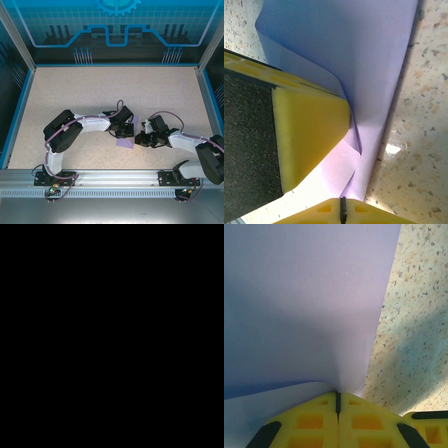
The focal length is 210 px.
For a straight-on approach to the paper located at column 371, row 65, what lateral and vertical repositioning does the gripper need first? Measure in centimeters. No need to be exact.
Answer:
1 cm to the right, then 6 cm up.
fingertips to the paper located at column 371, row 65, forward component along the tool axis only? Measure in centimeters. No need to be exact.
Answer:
2 cm.
